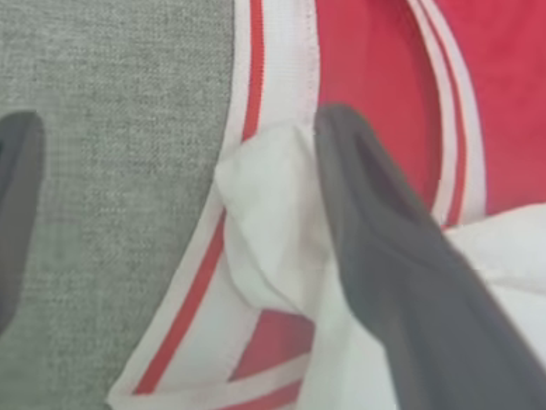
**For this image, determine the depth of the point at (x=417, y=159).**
18.9cm

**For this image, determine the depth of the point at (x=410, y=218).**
8.6cm

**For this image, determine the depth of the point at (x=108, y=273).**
16.0cm

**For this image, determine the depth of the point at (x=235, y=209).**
16.0cm

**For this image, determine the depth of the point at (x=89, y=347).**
15.6cm

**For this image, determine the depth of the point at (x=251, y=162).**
15.9cm

